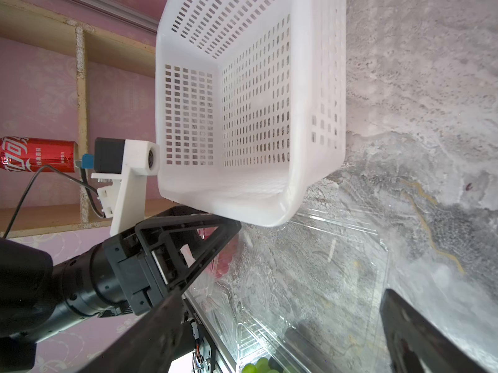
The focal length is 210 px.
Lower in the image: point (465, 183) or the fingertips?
the fingertips

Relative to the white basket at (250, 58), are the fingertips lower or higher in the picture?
lower

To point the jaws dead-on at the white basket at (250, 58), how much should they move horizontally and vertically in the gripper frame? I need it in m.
left by 0.046 m / up by 0.103 m

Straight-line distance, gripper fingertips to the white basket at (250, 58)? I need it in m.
roughly 0.327 m

